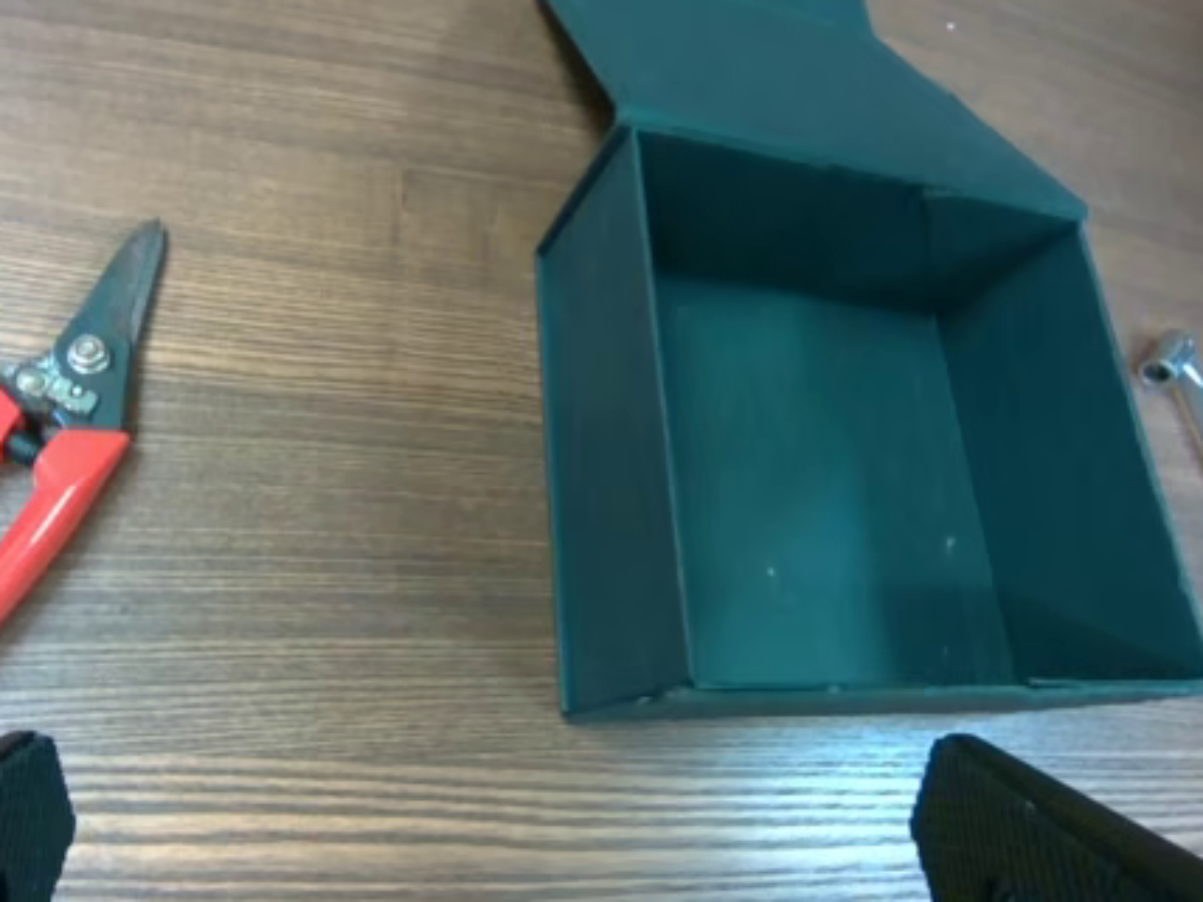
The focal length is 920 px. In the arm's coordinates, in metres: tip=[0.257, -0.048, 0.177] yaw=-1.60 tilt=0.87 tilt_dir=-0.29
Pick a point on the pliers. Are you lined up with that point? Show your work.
Pliers: at (37, 411)
Spot straight below the gripper: (297, 795)
Offset right in the image ≈ -0.087 m
Offset up in the image ≈ 0.106 m
Image right, in the arm's axes = (cos(yaw), sin(yaw)) = (cos(-1.60), sin(-1.60)) = (-0.029, -1.000)
Image up, in the arm's axes = (-sin(yaw), cos(yaw)) = (1.000, -0.029)
Move = offset right · image right + offset up · image up = -0.087 · (-0.029, -1.000) + 0.106 · (1.000, -0.029) = (0.109, 0.084) m
Target = tip + move = (0.257, -0.048) + (0.109, 0.084) = (0.366, 0.036) m
Length of the move = √(0.109² + 0.084²) = 0.138 m
Lined up (within 0.02 m)? 0.138 ≥ 0.02, so no
